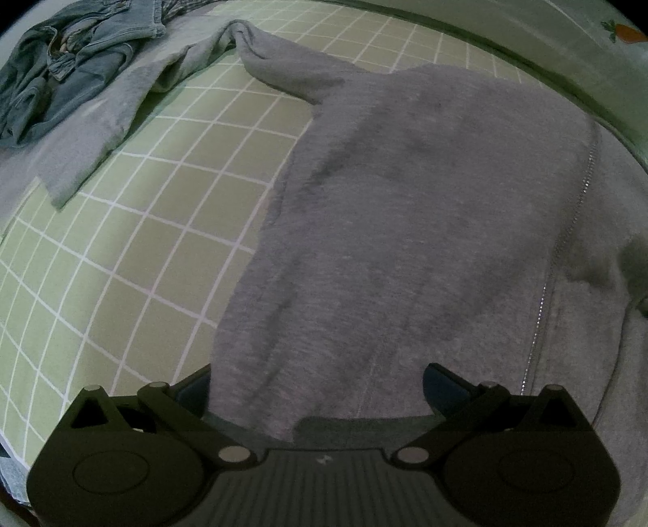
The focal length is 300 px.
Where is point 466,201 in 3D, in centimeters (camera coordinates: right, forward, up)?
(8.4, 15.9, 5.2)

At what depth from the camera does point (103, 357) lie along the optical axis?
135 millimetres

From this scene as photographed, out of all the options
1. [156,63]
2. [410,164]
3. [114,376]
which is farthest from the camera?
[156,63]

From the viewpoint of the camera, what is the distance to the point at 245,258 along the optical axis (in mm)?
153

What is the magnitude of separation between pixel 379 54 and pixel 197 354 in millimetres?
288

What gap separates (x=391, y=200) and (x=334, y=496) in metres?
0.147

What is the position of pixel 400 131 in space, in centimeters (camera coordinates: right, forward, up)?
(4.9, 17.2, 10.3)

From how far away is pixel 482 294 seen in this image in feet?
0.467

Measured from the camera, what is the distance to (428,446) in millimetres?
61

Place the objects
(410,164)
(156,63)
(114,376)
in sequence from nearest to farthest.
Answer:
1. (114,376)
2. (410,164)
3. (156,63)

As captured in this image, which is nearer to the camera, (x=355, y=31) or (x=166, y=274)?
(x=166, y=274)

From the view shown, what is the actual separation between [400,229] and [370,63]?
0.178 meters

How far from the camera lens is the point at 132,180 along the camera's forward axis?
16.8 centimetres

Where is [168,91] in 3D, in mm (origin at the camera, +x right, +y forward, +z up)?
(-137, 200, 176)

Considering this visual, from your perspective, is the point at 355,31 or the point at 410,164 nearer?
the point at 410,164

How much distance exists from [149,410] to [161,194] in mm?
140

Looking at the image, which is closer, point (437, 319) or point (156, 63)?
point (437, 319)

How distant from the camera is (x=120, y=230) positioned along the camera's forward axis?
157 mm

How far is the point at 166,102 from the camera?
0.634 ft

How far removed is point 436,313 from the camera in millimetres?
141

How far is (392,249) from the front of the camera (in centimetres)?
14.9

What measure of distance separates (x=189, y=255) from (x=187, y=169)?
62 millimetres

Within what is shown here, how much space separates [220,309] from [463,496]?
13.2 cm
